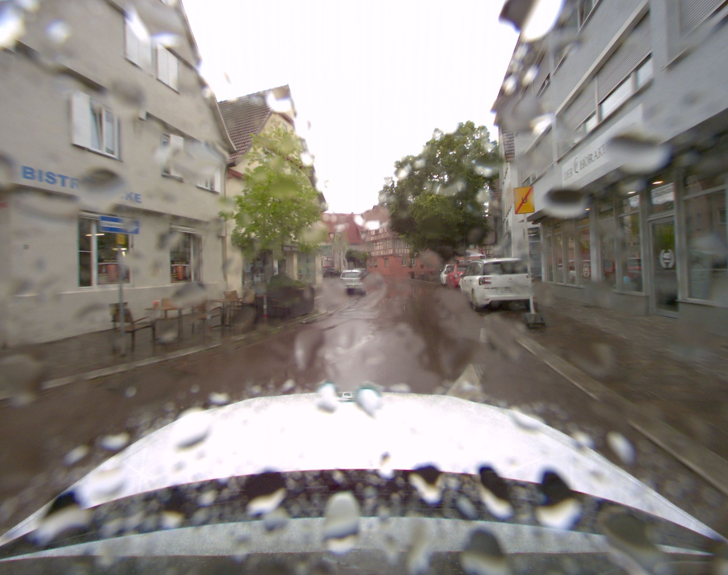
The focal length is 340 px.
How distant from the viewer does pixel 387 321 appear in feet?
31.2

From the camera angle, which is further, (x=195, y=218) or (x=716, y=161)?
(x=195, y=218)

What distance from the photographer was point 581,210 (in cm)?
1228

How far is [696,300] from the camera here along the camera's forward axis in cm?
679

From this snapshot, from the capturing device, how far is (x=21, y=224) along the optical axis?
22.6ft

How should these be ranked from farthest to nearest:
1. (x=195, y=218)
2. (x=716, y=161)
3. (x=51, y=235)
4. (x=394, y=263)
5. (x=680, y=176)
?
(x=394, y=263) > (x=195, y=218) > (x=51, y=235) > (x=680, y=176) > (x=716, y=161)

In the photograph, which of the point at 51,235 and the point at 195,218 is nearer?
the point at 51,235

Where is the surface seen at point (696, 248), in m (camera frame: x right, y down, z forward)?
(6.93, -0.84, 7.42)

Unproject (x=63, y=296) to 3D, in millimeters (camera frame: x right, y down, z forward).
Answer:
(-7179, 209, 7679)

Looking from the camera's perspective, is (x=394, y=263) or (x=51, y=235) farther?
(x=394, y=263)

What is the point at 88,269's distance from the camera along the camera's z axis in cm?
842

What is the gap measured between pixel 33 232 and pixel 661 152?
1310 centimetres

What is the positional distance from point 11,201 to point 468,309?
11950mm

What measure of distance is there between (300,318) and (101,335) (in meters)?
5.30

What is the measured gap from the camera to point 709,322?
6461 millimetres

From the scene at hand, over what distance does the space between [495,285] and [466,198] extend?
61.1 feet

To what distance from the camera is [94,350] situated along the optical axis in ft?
27.8

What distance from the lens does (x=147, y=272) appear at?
10.1 m

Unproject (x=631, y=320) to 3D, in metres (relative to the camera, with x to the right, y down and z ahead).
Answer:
(5.81, 0.68, 7.78)

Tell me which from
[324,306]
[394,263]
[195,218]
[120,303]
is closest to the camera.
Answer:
[120,303]

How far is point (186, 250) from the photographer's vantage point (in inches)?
483

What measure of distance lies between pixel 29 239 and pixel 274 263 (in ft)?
37.6

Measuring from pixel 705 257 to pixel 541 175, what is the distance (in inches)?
235
